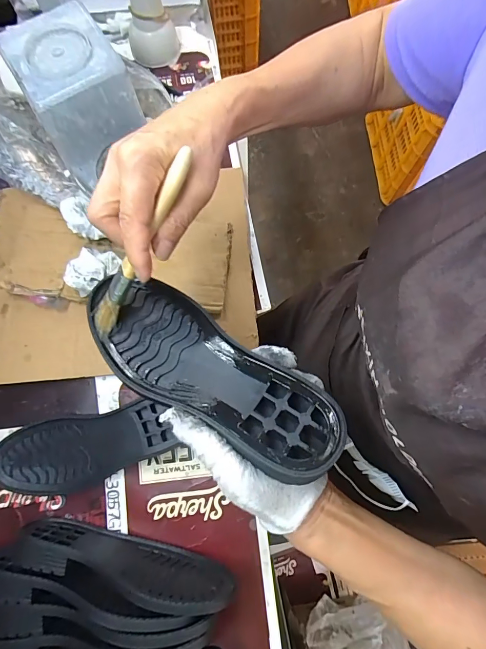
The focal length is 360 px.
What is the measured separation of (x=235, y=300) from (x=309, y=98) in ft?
0.686

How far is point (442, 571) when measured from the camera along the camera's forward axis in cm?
25.6

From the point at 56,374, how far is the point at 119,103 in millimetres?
296

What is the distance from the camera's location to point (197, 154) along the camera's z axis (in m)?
0.245

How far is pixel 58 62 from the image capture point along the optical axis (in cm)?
35.2

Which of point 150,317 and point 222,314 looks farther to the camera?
point 222,314

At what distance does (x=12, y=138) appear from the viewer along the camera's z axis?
0.454 metres

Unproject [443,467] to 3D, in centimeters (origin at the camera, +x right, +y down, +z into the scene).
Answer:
(11.6, 8.3, 20.7)

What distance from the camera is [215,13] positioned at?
1.184 meters

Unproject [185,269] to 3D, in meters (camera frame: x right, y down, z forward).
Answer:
(-0.067, -0.065, 0.422)

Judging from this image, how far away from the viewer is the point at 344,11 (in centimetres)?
163.9

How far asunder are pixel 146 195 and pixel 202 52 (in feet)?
1.470

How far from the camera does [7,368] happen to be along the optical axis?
1.309ft

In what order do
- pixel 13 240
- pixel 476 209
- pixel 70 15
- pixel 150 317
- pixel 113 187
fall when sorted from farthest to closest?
1. pixel 13 240
2. pixel 70 15
3. pixel 150 317
4. pixel 113 187
5. pixel 476 209

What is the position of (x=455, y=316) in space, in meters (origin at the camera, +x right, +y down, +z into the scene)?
(0.115, -0.004, 0.195)

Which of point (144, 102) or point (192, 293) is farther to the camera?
point (144, 102)

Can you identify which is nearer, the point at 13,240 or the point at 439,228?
the point at 439,228

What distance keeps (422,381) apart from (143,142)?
0.218 m

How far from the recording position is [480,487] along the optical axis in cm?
19.4

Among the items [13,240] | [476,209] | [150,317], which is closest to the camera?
[476,209]

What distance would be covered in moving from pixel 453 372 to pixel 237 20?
148.3cm

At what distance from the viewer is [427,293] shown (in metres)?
0.208

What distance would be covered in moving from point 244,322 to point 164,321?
0.140 m
